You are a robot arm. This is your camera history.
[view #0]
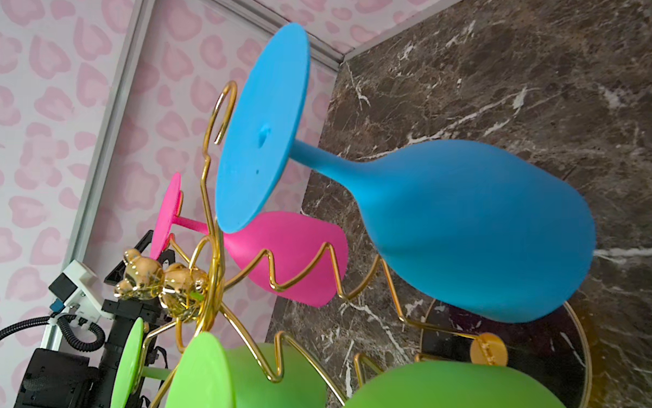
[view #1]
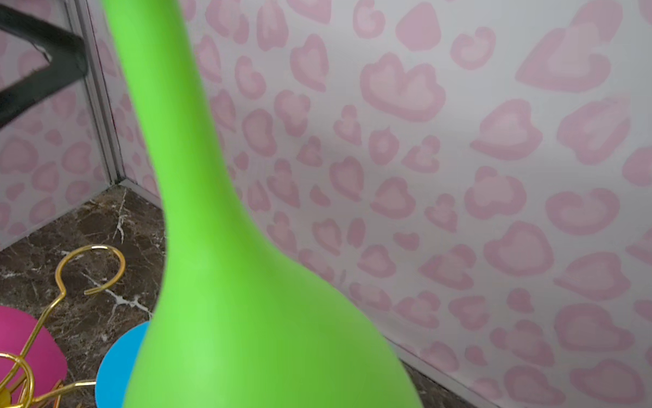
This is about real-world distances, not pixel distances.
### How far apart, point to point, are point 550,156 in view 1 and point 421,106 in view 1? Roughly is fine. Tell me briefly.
Approximately 140 millimeters.

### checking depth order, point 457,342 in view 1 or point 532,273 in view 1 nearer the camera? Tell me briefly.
Point 532,273 in view 1 is closer to the camera.

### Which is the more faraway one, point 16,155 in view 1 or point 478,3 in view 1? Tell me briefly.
My answer is point 16,155 in view 1.

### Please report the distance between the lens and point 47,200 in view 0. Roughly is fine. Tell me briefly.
Estimated at 592 millimeters.

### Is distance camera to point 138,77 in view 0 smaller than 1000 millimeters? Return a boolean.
True

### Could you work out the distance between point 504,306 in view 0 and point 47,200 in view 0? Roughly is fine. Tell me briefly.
Best guess: 711 millimeters.

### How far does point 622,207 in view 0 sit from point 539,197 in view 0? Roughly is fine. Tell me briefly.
Roughly 196 millimeters.

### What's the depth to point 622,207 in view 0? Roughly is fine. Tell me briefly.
I'd estimate 317 millimeters.

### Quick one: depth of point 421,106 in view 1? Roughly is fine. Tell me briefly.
It's 451 millimeters away.

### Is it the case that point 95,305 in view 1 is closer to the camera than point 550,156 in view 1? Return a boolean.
False

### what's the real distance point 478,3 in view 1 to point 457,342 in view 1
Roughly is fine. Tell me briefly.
About 426 millimeters.

